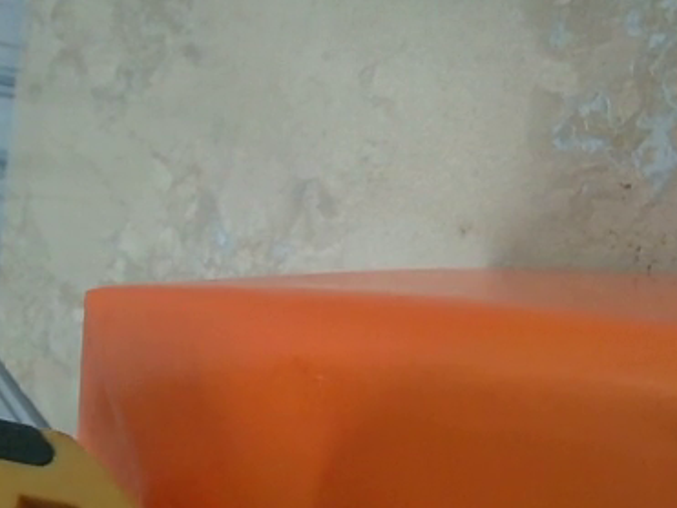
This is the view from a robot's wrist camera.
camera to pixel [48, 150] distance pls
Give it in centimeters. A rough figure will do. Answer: Its depth is about 55 cm.
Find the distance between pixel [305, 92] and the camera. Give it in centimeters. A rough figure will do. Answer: About 33 cm.
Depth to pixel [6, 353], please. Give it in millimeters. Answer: 620 mm.
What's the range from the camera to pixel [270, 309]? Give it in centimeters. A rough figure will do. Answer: About 10 cm.
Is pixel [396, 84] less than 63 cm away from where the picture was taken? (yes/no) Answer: Yes
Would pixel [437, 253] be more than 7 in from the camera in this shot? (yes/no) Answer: Yes
